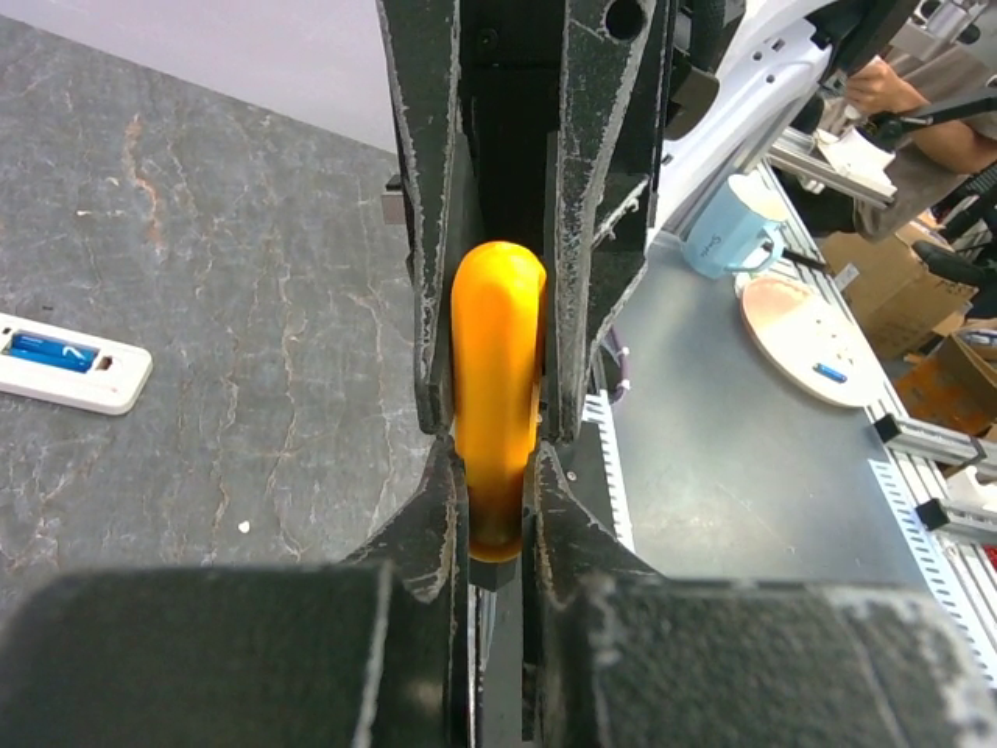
For the battery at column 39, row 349 to reach the orange cylinder, which depth direction relative to the camera is needed: farther or closer?
Answer: Closer
Which way along the left-right axis of the frame is the hand from the battery?
Answer: Right
Toward which side of the frame must the battery be moved to get to the orange cylinder? Say left or right.
Answer: Right
